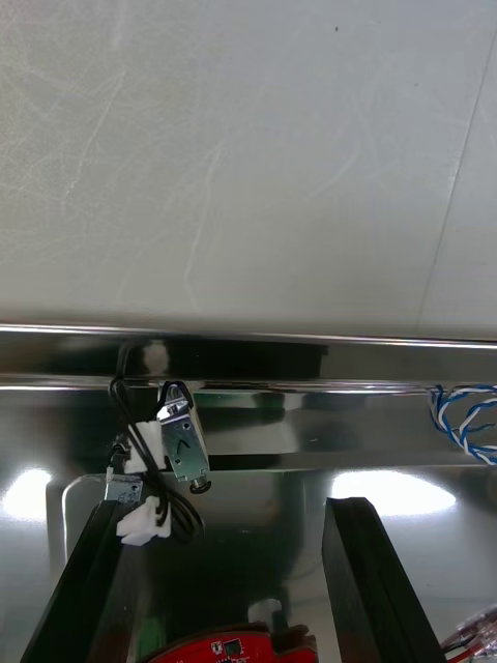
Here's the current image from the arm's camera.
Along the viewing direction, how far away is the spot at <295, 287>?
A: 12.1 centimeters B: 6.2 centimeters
A: 12.1 centimeters
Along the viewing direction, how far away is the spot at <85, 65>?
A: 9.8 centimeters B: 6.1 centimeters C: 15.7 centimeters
A: 9.8 centimeters
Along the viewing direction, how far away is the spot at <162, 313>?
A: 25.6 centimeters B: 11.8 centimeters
B: 11.8 centimeters
